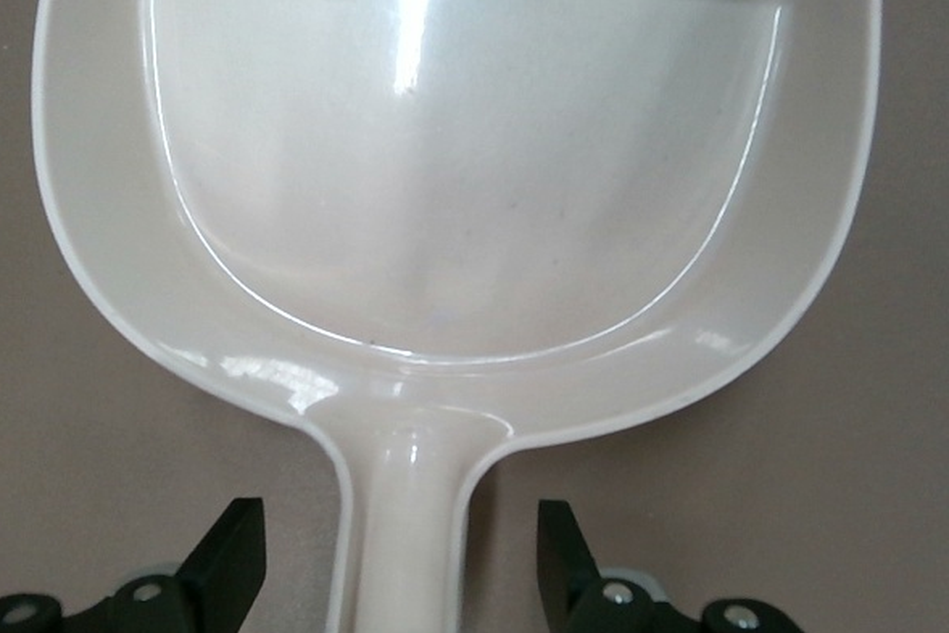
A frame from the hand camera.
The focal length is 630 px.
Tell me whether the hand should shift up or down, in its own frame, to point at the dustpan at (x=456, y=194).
up
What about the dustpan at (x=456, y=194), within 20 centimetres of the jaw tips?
yes
